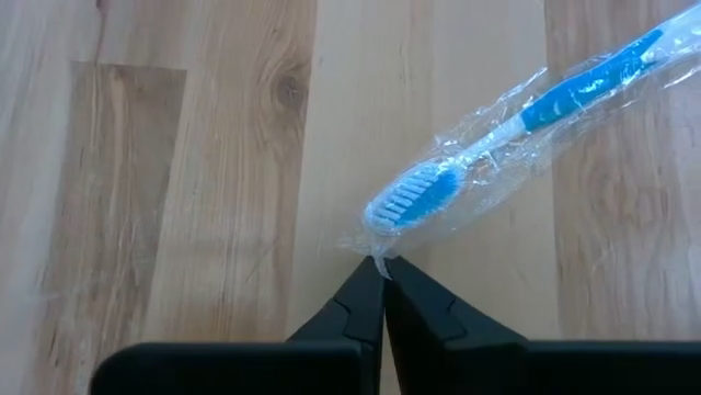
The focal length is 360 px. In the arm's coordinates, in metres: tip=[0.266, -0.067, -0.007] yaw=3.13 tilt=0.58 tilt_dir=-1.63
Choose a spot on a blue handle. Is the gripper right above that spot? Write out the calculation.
Blue handle: at (577, 91)
Going straight down, the gripper lands at: (382, 264)
Error right in the picture ~ 0.074 m
Error up in the picture ~ 0.063 m
Picture right, in the arm's axes = (cos(yaw), sin(yaw)) = (cos(3.13), sin(3.13)) = (-1.000, 0.012)
Picture up, in the arm's axes = (-sin(yaw), cos(yaw)) = (-0.012, -1.000)
Move = error right * picture right + error up * picture up = 0.074 * (-1.000, 0.012) + 0.063 * (-0.012, -1.000) = (-0.075, -0.062) m
Target = tip + move = (0.266, -0.067) + (-0.075, -0.062) = (0.191, -0.129) m
Distance to move = sqrt((-0.075)**2 + (-0.062)**2) = 0.097 m
Lined up (within 0.02 m)? 0.097 >= 0.02, so no
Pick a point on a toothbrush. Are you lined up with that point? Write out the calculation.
Toothbrush: at (422, 192)
Going straight down, the gripper lands at: (382, 264)
Error right in the picture ~ 0.013 m
Error up in the picture ~ 0.023 m
Picture right, in the arm's axes = (cos(yaw), sin(yaw)) = (cos(3.13), sin(3.13)) = (-1.000, 0.012)
Picture up, in the arm's axes = (-sin(yaw), cos(yaw)) = (-0.012, -1.000)
Move = error right * picture right + error up * picture up = 0.013 * (-1.000, 0.012) + 0.023 * (-0.012, -1.000) = (-0.013, -0.023) m
Target = tip + move = (0.266, -0.067) + (-0.013, -0.023) = (0.253, -0.090) m
Distance to move = sqrt((-0.013)**2 + (-0.023)**2) = 0.026 m
Lined up (within 0.02 m)? 0.026 >= 0.02, so no
